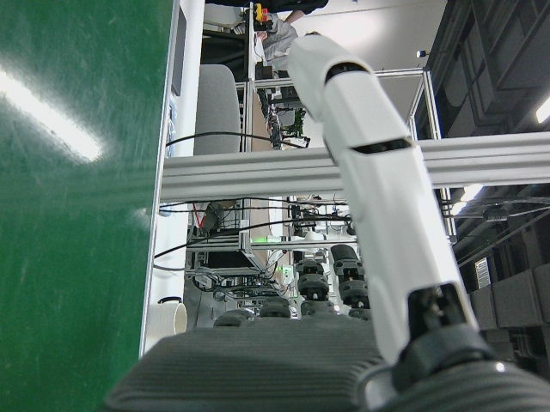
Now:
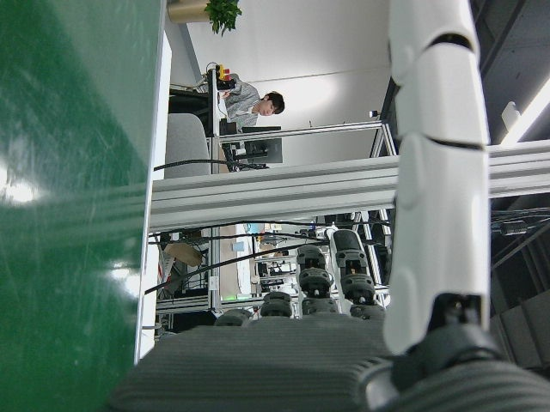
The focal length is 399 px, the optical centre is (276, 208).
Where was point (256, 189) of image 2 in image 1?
[261, 170]
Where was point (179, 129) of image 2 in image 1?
[210, 80]
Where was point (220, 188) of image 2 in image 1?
[230, 167]
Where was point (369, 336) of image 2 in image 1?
on the gripper
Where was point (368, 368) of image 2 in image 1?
on the gripper
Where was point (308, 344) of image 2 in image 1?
on the gripper
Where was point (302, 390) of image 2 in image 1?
on the gripper
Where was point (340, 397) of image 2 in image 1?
on the gripper
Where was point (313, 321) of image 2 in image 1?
on the gripper
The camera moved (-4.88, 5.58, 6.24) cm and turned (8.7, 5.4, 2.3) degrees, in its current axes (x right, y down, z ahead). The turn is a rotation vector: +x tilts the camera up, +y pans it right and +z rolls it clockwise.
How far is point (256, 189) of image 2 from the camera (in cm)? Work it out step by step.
In image 1: (261, 170)
Lens distortion: small
With the camera's turn undone = (261, 170) rotated by (-8.7, -5.4, -2.3) degrees = (223, 232)
Disparity in y = 232 − 189 = 43 px
Pixels from centre = 232 − 208 = 24 px
Depth = (focal length × move down − pixels from centre × move ahead) / disparity = (399 × 5.58 − 24 × 6.24) / 43 = (2226.42 − 149.76) / 43 = 2076.66 / 43 = 48.3 cm
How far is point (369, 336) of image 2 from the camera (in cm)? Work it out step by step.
In image 1: it moves with the camera, so can't triangulate
Estimated depth ≈ 9.1 cm
